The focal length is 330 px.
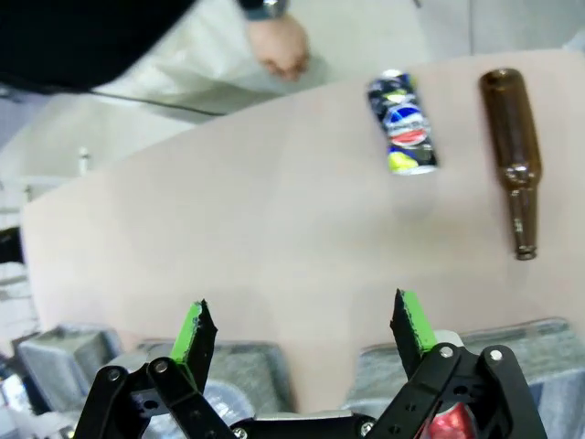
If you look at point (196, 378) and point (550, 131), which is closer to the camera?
point (196, 378)

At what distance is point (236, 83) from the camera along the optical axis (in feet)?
1.668

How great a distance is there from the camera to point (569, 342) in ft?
0.805

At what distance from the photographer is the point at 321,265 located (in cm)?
39.6

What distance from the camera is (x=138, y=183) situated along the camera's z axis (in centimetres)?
49.9

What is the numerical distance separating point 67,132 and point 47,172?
0.369 m

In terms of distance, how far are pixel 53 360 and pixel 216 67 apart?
750 millimetres

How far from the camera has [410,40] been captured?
100.3 centimetres

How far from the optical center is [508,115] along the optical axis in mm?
261

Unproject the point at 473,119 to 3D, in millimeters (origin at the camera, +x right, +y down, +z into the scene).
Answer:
(199, -117, 317)

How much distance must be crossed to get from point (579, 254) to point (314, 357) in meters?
0.352

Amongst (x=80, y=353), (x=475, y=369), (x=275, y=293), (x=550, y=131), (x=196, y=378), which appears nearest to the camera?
(x=475, y=369)

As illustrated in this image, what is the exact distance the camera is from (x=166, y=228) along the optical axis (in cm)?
48.1

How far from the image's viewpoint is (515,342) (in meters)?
0.291

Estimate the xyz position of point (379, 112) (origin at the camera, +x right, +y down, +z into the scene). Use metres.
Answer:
(0.089, -0.116, 0.320)

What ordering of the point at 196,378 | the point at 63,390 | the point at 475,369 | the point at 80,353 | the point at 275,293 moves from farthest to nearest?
the point at 63,390, the point at 80,353, the point at 275,293, the point at 196,378, the point at 475,369

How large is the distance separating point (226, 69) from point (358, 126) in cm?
25.0

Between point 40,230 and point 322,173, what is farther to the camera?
point 40,230

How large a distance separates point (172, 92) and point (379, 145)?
12.99 inches

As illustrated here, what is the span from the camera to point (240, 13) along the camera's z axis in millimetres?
383

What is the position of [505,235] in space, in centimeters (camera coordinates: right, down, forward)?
(23.2, 1.1, 31.4)

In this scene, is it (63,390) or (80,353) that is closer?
(80,353)

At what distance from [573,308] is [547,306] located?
0.038 m
